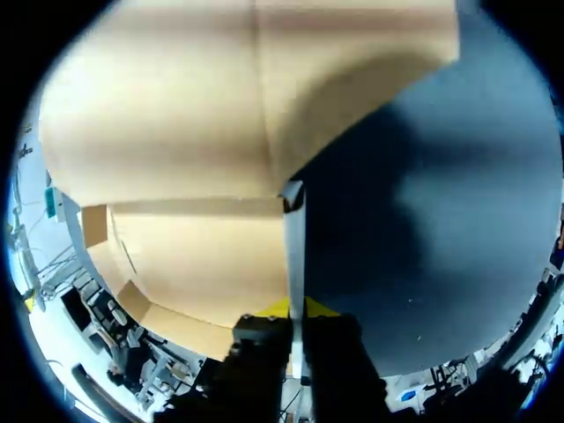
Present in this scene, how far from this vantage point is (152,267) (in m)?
0.131

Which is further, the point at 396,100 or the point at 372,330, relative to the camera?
the point at 372,330

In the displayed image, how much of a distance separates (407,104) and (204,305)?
21.8 cm

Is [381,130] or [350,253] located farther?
[350,253]

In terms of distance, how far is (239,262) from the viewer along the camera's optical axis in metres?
0.111

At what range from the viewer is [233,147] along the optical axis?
3.88 inches

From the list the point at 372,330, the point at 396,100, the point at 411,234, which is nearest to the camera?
the point at 396,100

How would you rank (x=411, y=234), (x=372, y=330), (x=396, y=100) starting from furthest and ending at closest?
(x=372, y=330), (x=411, y=234), (x=396, y=100)

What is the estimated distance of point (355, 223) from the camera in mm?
104

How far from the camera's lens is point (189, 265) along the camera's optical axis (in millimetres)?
121

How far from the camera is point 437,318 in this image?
120 mm

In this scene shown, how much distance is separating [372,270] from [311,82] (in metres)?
0.122

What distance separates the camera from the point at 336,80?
0.077 meters

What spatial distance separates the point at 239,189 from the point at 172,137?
2.74 inches

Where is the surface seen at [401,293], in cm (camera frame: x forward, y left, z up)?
(11.5, -8.0, -5.0)

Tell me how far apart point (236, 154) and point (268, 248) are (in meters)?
0.058

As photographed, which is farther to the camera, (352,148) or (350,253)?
(350,253)

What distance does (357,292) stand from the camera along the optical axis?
11.9 cm

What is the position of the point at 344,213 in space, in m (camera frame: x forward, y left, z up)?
(0.103, -0.028, 0.007)

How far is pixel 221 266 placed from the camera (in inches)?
4.56

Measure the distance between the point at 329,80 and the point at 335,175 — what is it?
0.057 meters

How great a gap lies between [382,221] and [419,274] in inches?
2.09

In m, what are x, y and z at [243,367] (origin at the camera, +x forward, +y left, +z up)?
(0.050, 0.018, -0.051)
